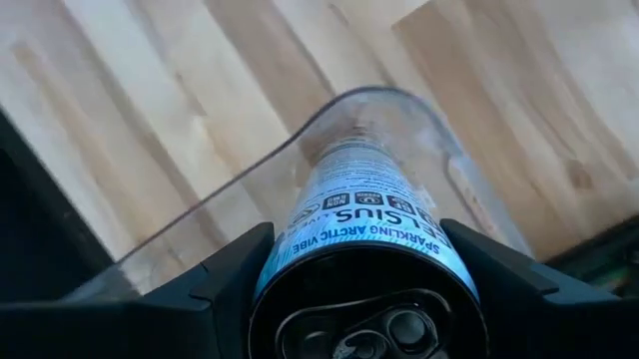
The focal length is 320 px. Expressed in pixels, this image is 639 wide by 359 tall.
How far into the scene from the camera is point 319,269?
6.9 centimetres

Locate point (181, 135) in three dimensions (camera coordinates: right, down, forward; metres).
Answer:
(-0.110, -0.034, 0.245)

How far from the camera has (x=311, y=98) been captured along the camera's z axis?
23.3 centimetres

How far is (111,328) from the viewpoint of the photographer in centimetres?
3.7

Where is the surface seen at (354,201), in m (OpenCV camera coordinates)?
(0.008, 0.006, 0.085)

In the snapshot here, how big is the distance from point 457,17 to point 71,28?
0.280 m

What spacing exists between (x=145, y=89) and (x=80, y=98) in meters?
0.054

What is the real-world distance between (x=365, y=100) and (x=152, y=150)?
0.548 ft

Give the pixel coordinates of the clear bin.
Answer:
(400, 110)

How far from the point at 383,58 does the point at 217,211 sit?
16.9 cm

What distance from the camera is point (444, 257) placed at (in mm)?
70

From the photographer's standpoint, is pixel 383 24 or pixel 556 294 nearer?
pixel 556 294

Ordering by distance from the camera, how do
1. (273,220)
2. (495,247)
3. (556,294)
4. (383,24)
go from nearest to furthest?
(556,294)
(495,247)
(383,24)
(273,220)

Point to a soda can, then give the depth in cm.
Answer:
[364,239], 6.8 cm

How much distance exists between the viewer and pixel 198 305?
0.188ft

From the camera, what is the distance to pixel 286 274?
6.9 centimetres

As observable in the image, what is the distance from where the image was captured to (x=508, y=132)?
0.226 metres

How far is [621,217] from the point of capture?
22.8 centimetres

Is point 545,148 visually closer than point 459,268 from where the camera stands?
No
